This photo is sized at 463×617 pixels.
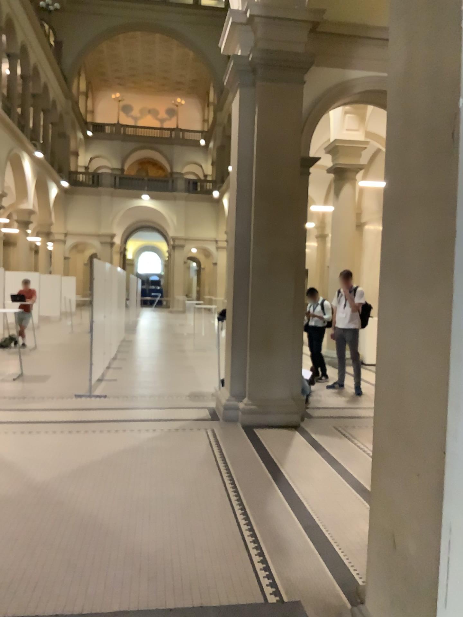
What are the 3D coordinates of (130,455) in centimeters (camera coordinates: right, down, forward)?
(-91, 139, 470)

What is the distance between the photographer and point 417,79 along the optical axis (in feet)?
5.86

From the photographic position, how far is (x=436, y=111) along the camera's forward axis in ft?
5.40

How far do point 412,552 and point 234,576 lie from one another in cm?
134

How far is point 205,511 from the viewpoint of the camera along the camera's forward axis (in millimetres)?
3580

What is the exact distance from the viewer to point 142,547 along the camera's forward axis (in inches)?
120

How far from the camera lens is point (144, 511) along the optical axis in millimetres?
3549

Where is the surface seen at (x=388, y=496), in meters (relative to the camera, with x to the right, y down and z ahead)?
(0.59, 0.72, 1.93)

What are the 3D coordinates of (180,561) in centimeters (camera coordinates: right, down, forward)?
(-28, 145, 290)

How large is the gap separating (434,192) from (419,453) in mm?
847

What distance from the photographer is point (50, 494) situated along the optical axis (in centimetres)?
377

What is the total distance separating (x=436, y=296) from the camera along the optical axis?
167 centimetres

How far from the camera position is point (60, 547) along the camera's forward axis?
3.03 metres

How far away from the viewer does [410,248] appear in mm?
1814

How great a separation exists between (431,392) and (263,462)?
321 centimetres

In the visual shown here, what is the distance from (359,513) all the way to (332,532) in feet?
1.30
